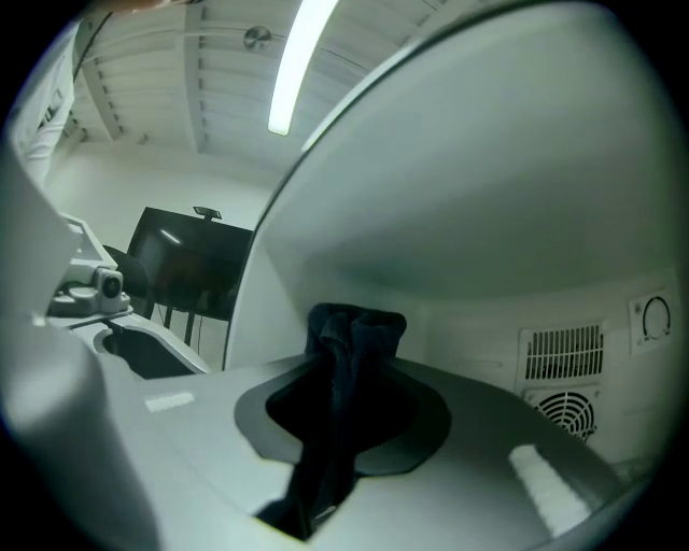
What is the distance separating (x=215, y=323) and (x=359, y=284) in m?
1.493

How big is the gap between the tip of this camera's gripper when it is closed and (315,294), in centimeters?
4.1

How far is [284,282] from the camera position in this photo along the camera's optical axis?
3.87 inches

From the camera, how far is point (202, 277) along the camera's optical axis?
950 mm

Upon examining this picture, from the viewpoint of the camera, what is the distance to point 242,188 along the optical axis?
1553 mm

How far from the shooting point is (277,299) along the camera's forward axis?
9.5 centimetres

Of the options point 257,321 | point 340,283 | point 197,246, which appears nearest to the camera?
point 257,321

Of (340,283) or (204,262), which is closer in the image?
(340,283)

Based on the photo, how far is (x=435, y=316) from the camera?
188mm

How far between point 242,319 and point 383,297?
0.117 metres

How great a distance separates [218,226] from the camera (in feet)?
3.483

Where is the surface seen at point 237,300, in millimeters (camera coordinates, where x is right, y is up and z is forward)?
(-63, -16, 82)

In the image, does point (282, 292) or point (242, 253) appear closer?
point (282, 292)

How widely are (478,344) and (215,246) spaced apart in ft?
4.851

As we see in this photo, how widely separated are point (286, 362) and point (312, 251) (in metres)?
0.062

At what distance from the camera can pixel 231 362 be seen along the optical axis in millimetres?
72

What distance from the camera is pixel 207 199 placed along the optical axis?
52.47 inches

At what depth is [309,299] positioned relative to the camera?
10.7cm

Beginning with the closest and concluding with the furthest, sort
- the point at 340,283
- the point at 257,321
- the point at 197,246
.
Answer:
the point at 257,321 → the point at 340,283 → the point at 197,246

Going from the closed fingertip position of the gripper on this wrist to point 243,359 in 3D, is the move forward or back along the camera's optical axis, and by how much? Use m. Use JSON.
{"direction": "back", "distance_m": 0.030}

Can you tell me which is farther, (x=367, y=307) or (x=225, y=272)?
(x=225, y=272)

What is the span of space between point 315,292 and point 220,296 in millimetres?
1265

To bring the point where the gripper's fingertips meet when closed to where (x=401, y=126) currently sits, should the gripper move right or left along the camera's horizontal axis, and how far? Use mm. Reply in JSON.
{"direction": "right", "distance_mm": 19}

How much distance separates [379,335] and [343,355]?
26 mm

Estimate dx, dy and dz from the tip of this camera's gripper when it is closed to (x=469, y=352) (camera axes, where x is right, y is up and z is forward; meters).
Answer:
(0.142, -0.036, 0.039)

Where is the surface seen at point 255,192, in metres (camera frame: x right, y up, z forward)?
(-1.070, 0.928, 1.623)

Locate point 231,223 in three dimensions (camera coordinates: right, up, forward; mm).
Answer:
(-1196, 504, 1429)
